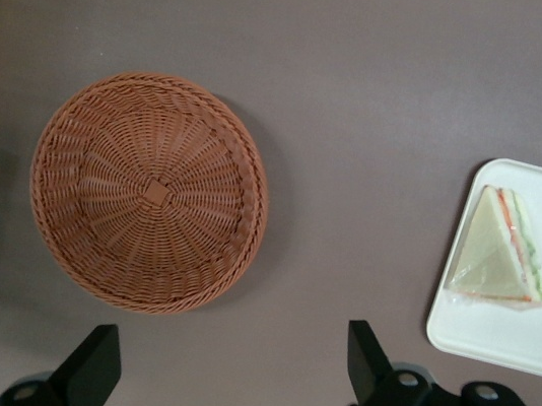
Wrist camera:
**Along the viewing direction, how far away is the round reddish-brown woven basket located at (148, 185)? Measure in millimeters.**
Approximately 510 millimeters

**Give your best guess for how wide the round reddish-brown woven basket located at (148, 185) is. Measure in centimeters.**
Approximately 28.8 centimeters

